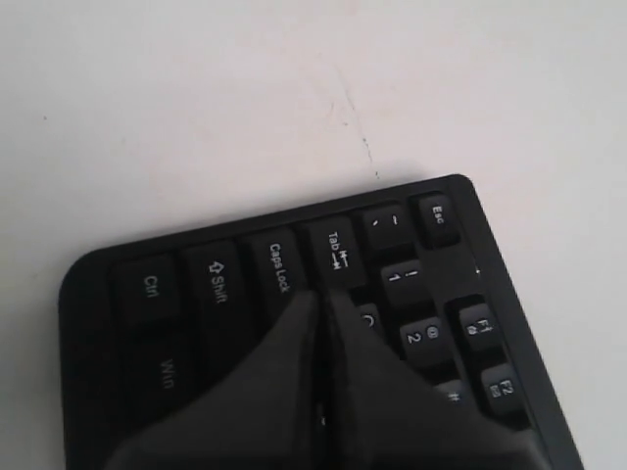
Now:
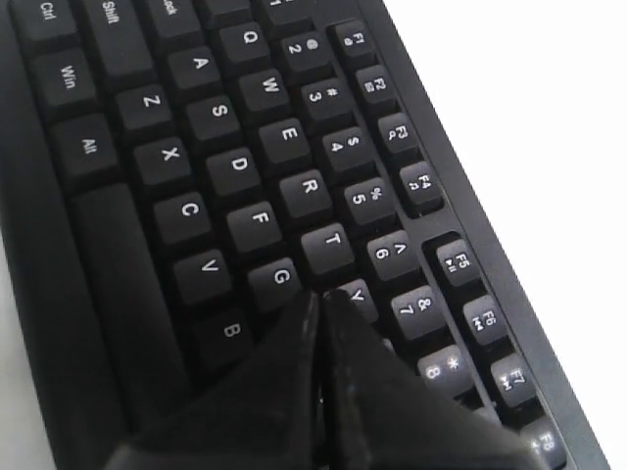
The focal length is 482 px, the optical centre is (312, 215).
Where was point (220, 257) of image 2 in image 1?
out of view
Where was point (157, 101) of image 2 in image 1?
hidden
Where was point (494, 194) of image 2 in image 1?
out of view
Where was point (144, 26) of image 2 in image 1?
[253, 303]
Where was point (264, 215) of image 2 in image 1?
out of view
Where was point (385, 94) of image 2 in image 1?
[516, 400]
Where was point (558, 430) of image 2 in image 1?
out of view
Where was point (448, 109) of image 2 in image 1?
[565, 376]
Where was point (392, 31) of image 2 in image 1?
[520, 310]
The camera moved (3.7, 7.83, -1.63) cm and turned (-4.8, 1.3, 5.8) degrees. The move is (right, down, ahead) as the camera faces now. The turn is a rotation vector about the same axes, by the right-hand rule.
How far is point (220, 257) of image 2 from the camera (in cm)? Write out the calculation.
In image 1: out of view, so can't triangulate
Estimated depth ≈ 14.2 cm
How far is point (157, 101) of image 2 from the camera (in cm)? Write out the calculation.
In image 1: hidden, so can't triangulate
Estimated depth ≈ 15.3 cm
